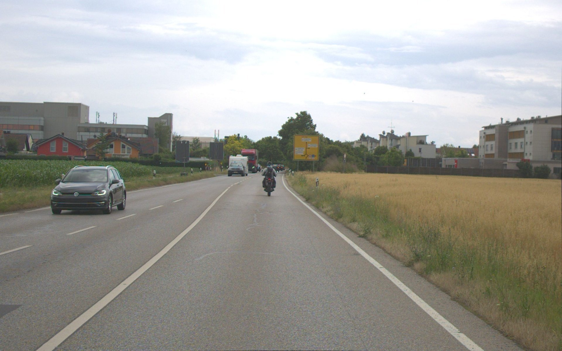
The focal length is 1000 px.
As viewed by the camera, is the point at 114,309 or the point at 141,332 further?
the point at 114,309

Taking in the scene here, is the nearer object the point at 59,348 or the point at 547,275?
the point at 59,348

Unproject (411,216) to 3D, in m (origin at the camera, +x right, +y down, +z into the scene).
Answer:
(3.39, 1.14, 25.71)

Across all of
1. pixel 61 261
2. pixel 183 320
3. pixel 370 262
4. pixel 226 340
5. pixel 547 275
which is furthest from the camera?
pixel 370 262

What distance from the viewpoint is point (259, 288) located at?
42.4 ft

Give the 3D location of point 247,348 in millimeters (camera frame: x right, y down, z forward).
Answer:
(-277, 1511, 8658)

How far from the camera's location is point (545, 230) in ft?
52.1

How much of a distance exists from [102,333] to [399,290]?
5036mm

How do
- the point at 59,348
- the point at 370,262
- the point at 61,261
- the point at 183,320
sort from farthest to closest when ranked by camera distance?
the point at 370,262, the point at 61,261, the point at 183,320, the point at 59,348

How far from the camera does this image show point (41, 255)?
665 inches

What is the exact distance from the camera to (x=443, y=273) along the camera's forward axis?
14317 millimetres

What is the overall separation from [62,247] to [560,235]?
29.5 ft

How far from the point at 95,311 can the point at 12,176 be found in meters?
45.0

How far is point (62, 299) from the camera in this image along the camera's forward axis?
1146 centimetres

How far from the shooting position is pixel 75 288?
40.8 feet

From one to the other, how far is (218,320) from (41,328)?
1.76m

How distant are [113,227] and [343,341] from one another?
1626 centimetres

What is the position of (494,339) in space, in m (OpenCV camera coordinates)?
(2.01, 1.55, 9.37)

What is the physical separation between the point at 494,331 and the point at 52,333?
13.9 feet

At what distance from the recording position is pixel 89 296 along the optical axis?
38.2 feet

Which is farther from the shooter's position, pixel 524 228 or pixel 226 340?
pixel 524 228

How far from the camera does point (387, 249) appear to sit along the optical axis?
65.2 ft

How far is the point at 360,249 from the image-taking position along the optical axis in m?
19.7
